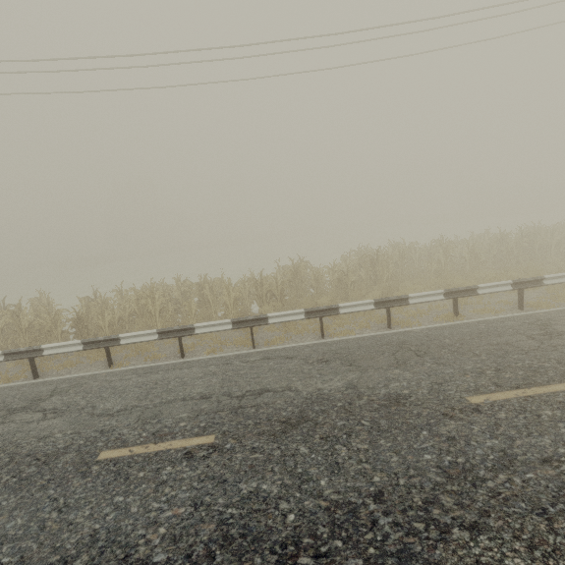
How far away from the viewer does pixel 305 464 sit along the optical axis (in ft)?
13.8

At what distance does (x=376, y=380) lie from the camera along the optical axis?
20.0 ft

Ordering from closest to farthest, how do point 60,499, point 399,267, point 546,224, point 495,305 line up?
point 60,499 < point 495,305 < point 399,267 < point 546,224

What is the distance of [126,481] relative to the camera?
419cm

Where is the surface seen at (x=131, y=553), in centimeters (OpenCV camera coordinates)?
(-157, 282, 325)

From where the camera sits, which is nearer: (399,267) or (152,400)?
(152,400)

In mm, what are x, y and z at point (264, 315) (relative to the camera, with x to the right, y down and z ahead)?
(-494, 919, 8635)

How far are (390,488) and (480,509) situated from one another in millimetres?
886

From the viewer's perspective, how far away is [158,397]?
6346 millimetres

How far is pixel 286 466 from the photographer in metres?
4.20

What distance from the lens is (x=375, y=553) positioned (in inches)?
121

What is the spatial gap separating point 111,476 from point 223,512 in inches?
72.2

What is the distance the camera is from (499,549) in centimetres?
301

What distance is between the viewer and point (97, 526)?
3590 mm

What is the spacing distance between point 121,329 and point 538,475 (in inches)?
450

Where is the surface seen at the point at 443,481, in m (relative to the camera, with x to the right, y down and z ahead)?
(1.86, 2.31, 3.75)

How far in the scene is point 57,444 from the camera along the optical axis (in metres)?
5.13

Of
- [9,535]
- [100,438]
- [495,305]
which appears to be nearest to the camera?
[9,535]

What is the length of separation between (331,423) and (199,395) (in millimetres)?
2728

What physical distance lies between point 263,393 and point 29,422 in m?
4.53

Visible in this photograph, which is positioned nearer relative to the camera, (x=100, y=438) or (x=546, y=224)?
(x=100, y=438)

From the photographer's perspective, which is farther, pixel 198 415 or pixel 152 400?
pixel 152 400
